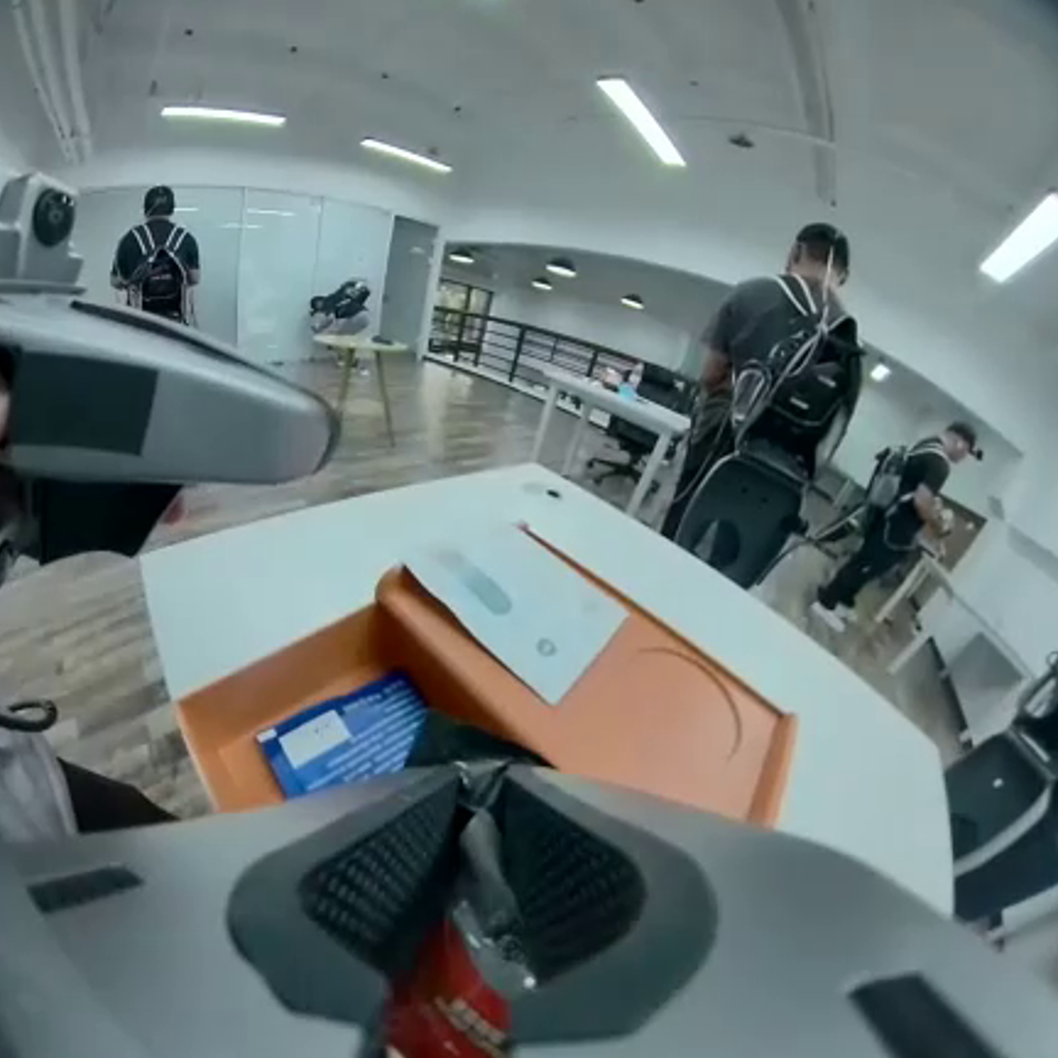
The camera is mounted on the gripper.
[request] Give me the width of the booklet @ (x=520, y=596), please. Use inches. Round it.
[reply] 5in
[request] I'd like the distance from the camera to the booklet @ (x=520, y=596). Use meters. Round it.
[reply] It's about 0.22m away.
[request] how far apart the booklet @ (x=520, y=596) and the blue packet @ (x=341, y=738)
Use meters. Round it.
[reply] Best guess: 0.13m.
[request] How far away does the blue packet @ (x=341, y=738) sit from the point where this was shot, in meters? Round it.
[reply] The blue packet @ (x=341, y=738) sits about 0.19m away.
